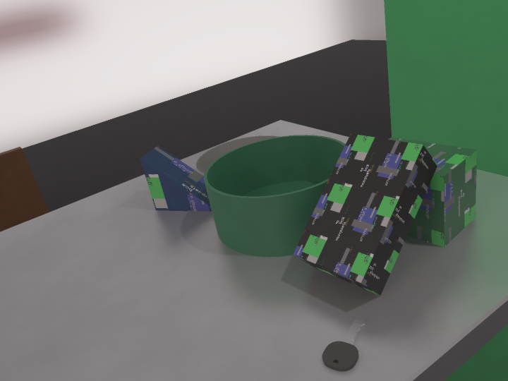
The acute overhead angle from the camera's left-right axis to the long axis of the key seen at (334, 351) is 56 deg.
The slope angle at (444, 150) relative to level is 0 deg.
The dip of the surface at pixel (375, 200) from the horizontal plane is 39 deg.
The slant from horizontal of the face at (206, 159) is 37 deg.
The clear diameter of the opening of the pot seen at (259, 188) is 0.15 m.
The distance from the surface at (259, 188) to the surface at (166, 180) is 0.12 m.
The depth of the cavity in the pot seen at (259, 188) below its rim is 0.06 m.
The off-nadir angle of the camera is 65 deg.
